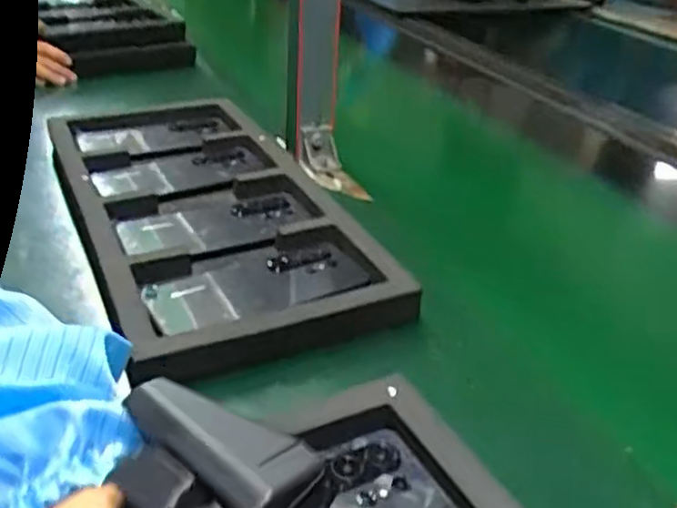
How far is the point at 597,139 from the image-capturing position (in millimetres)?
1027

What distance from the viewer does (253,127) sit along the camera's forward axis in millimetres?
812

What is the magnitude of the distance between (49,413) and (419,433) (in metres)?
0.207

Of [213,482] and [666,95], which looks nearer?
[213,482]

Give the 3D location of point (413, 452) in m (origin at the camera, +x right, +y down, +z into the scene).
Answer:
(0.039, 0.103, 0.377)

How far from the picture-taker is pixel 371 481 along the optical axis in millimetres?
361

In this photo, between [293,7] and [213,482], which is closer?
[213,482]

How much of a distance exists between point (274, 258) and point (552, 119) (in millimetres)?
623

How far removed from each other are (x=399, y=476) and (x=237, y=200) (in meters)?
0.387

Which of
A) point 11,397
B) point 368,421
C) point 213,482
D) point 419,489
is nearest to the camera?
point 213,482

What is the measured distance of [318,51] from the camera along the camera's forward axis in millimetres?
801

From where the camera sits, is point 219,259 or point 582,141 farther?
point 582,141

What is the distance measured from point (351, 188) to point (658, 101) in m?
0.642

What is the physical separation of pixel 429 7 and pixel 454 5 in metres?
0.123

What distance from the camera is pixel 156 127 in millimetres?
828

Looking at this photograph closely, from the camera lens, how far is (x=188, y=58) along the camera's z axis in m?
1.098

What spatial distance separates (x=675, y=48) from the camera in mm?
1543

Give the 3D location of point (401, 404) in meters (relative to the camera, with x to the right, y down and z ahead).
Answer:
(0.035, 0.083, 0.397)

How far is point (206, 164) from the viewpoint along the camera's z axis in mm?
751

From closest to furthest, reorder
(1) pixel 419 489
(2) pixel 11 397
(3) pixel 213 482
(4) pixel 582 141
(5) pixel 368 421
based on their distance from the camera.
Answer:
(3) pixel 213 482 → (2) pixel 11 397 → (1) pixel 419 489 → (5) pixel 368 421 → (4) pixel 582 141

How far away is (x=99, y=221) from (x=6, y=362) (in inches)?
15.10

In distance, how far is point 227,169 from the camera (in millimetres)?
741

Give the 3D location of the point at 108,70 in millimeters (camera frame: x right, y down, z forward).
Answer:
(-349, -278, 1097)
